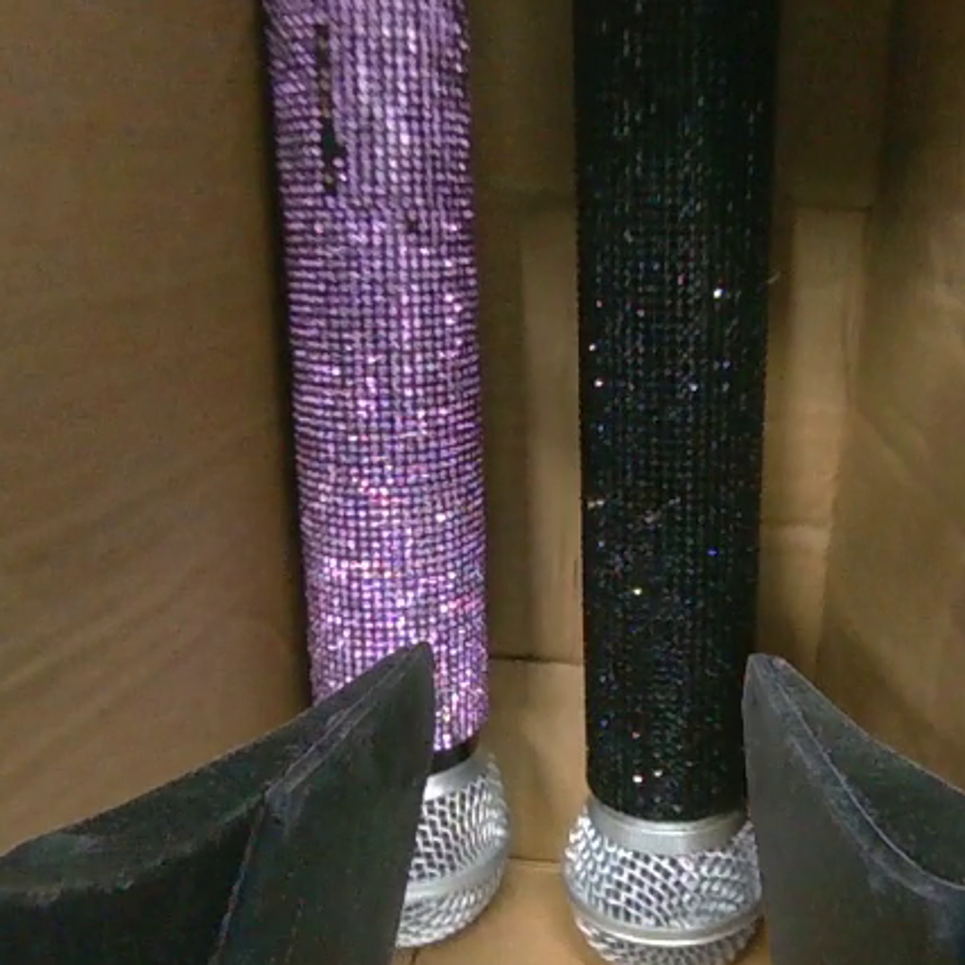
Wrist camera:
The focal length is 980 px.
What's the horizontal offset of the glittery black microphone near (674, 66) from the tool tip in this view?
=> right by 0.014 m
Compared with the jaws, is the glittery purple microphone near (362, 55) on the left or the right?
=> left
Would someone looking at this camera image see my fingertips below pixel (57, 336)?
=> yes
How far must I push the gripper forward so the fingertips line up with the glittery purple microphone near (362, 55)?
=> 0.099 m
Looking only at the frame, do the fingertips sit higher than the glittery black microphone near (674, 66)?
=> no
